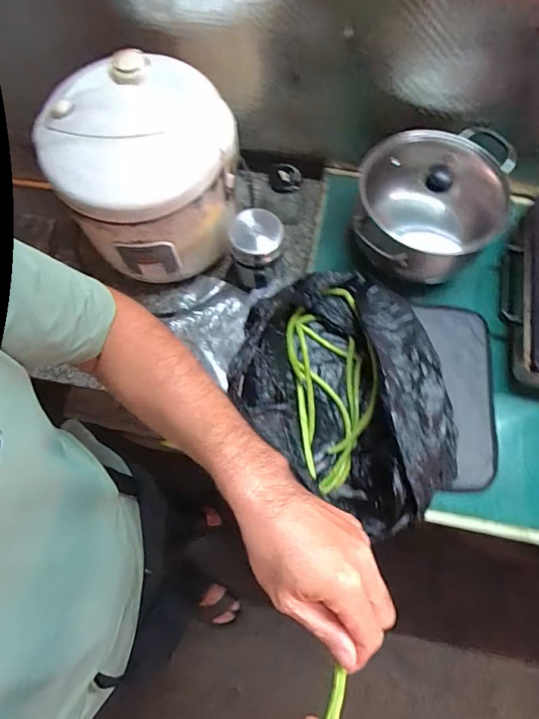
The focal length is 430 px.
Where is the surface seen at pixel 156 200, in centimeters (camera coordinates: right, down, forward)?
(-14.8, -20.8, 56.7)

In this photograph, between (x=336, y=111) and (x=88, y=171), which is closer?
(x=88, y=171)

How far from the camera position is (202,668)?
1.303m

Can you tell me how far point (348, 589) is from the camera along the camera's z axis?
281mm

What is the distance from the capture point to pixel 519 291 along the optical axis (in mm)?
688

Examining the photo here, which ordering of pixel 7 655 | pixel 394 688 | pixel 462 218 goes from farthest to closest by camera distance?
pixel 394 688, pixel 462 218, pixel 7 655

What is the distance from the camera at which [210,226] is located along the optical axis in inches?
26.04

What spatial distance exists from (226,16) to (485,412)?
70.5cm

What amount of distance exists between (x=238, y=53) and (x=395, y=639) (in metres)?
1.518

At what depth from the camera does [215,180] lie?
23.76 inches

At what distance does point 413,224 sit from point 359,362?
320 millimetres

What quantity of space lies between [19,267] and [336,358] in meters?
0.472

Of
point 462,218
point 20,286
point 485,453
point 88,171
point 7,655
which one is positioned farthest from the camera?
point 462,218

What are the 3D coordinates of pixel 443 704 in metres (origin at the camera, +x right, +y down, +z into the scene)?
(0.521, 1.031, 1.295)

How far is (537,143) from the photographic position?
73.1cm

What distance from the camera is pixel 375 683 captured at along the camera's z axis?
1353 mm

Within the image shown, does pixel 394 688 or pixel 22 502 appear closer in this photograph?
pixel 22 502

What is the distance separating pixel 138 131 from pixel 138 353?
0.368 meters

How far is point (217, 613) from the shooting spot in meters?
1.306

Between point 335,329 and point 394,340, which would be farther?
point 335,329

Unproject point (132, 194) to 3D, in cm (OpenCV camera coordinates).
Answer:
(-17.9, -21.6, 56.5)

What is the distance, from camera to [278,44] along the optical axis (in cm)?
66.1

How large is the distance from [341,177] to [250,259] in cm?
31.2
